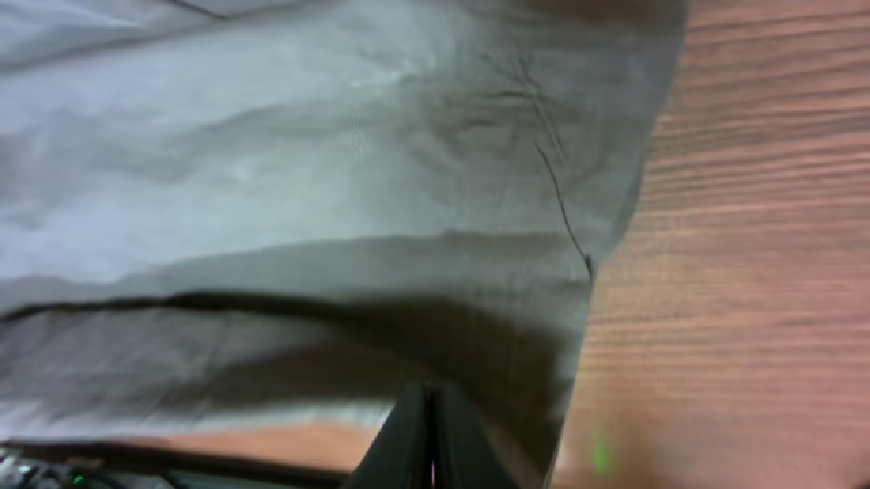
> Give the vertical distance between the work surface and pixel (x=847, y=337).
Its height is 0.0 cm.
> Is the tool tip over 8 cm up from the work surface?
yes
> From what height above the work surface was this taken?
It's 16.0 cm up.
